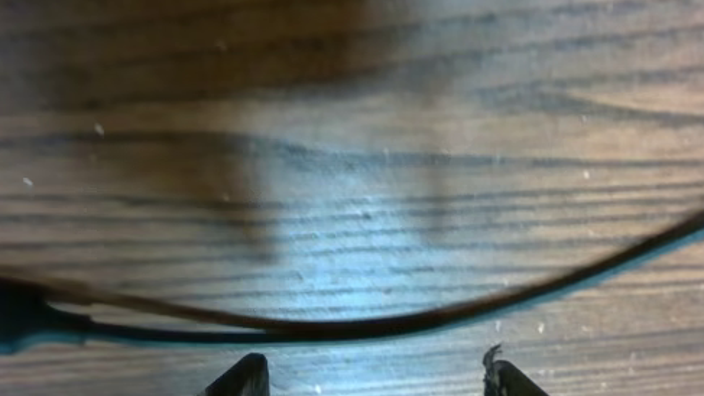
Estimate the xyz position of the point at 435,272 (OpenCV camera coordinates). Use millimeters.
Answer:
(21, 18, 114)

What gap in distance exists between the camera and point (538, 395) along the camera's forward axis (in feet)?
0.238

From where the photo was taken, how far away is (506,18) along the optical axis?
0.277 feet

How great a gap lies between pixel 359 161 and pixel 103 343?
8.0 cm

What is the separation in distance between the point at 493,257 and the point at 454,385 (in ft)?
0.155

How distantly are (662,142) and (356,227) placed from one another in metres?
0.070

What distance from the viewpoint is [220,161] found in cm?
9.6

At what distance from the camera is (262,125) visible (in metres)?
0.093

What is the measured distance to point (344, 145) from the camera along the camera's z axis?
0.095 metres

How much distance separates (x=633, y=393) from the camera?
14.4 cm

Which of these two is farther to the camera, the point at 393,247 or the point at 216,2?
the point at 393,247

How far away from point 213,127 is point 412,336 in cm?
7.4

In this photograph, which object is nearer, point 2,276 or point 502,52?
point 502,52

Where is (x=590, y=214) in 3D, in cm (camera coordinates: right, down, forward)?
(5.6, 0.4, 10.7)

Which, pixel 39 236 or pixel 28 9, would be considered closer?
pixel 28 9

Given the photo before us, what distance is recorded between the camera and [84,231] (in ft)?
0.337

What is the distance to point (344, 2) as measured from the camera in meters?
0.082

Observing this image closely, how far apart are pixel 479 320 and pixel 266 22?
0.089m

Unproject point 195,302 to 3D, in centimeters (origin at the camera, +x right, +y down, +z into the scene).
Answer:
(-3.7, 2.5, 11.4)

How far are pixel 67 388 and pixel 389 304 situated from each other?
88 millimetres

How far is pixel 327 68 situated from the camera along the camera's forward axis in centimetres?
8.8
